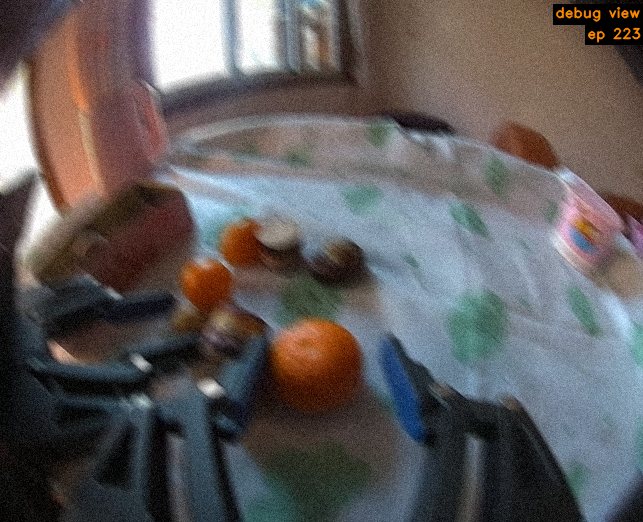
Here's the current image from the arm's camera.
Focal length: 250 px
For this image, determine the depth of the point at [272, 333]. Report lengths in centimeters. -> About 14.9 cm
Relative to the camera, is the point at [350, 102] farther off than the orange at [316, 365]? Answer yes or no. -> Yes
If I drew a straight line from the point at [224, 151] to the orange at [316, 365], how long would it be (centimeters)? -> About 39.9 cm
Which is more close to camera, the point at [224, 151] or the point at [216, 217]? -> The point at [216, 217]
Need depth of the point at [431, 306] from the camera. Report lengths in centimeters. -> About 15.5 cm
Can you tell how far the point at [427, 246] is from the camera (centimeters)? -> About 20.1 cm
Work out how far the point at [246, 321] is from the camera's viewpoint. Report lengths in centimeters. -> About 12.2 cm
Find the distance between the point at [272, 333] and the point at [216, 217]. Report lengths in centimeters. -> About 16.5 cm
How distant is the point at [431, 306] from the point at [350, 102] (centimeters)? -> About 230.2 cm
